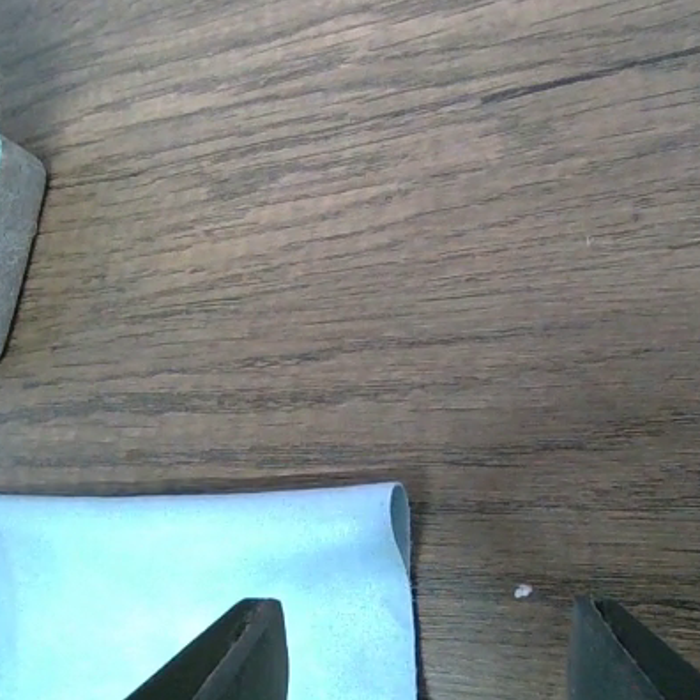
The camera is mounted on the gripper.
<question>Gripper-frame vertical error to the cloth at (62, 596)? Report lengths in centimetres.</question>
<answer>down: 4.4</answer>
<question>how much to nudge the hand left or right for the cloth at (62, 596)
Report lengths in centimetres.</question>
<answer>left: 8.8</answer>
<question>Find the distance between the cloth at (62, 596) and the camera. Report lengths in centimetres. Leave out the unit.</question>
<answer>16.7</answer>
